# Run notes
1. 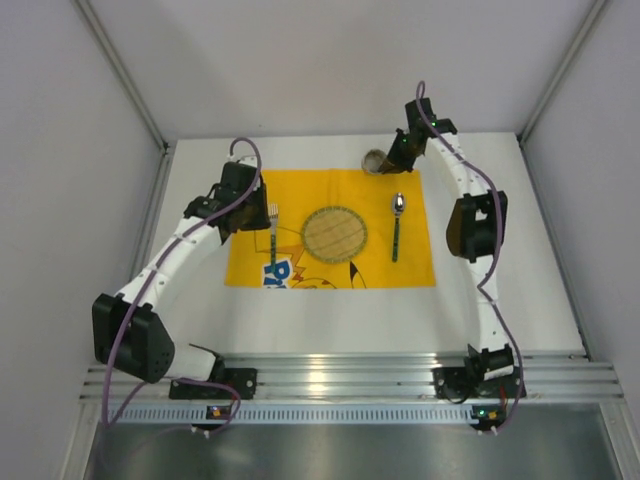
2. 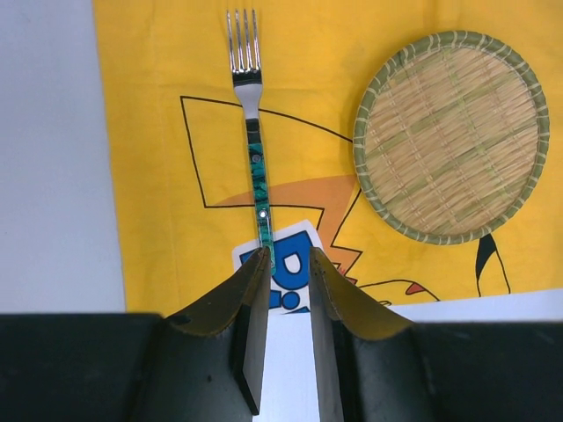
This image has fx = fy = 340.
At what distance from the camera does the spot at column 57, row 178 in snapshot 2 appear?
The spot at column 57, row 178 in snapshot 2 sits 27.3 centimetres from the camera.

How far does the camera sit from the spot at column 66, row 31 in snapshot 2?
By my estimate, the spot at column 66, row 31 in snapshot 2 is 25.7 centimetres from the camera.

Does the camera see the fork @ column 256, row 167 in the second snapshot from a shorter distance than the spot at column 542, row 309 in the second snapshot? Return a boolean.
true

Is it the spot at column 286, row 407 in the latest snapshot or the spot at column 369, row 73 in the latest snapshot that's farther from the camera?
Checking the spot at column 286, row 407 in the latest snapshot against the spot at column 369, row 73 in the latest snapshot, the farther from the camera turns out to be the spot at column 286, row 407 in the latest snapshot.

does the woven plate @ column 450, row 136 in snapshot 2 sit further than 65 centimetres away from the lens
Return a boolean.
false

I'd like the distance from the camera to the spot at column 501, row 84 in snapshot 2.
The spot at column 501, row 84 in snapshot 2 lies at roughly 29.4 centimetres from the camera.

